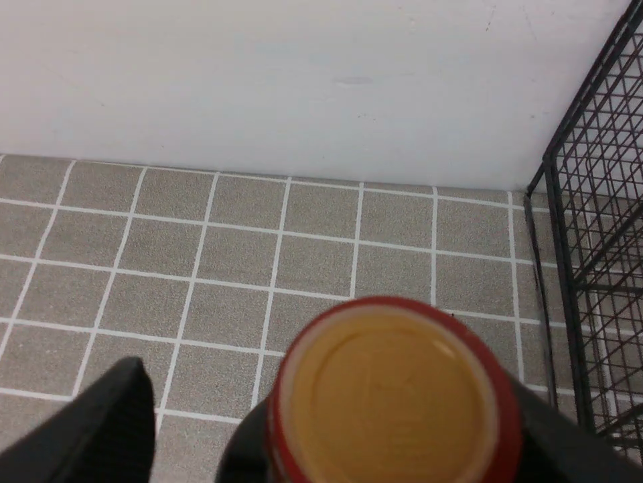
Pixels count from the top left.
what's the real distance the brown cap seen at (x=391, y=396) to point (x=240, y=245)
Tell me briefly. I get 310 millimeters.
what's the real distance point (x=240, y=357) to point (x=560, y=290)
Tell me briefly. Roughly 194 millimeters in a straight line.
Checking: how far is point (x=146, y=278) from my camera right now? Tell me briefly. 360 millimeters.
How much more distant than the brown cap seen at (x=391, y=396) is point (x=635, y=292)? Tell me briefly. It's 294 millimeters farther away.
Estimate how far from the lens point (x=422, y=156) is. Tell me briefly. It's about 384 millimeters away.
